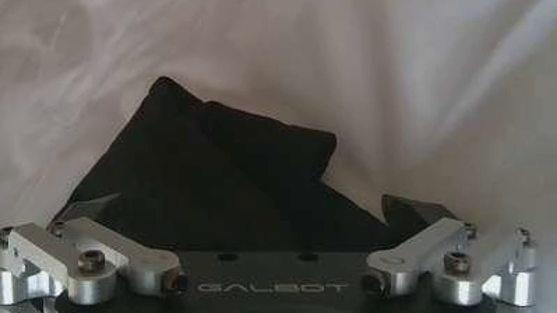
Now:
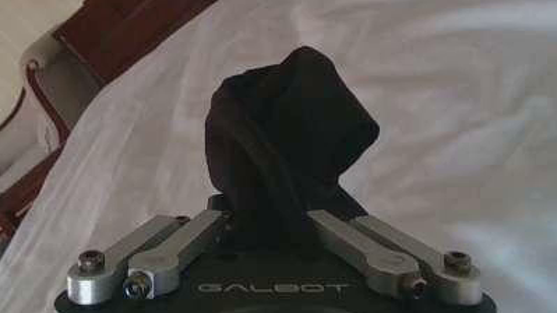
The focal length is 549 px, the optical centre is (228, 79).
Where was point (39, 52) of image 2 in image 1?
out of view
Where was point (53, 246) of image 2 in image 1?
out of view
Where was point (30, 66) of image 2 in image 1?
out of view
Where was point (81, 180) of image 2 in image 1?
out of view
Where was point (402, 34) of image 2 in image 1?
out of view
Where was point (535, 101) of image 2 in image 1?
out of view
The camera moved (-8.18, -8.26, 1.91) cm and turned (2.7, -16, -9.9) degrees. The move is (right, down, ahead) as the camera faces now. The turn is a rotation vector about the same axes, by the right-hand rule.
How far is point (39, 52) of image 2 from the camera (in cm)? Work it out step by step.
Same point in image 1: out of view, so can't triangulate
Depth by eye ≈ 307.6 cm
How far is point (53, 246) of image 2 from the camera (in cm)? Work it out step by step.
Same point in image 1: out of view, so can't triangulate
Depth by eye ≈ 87.0 cm
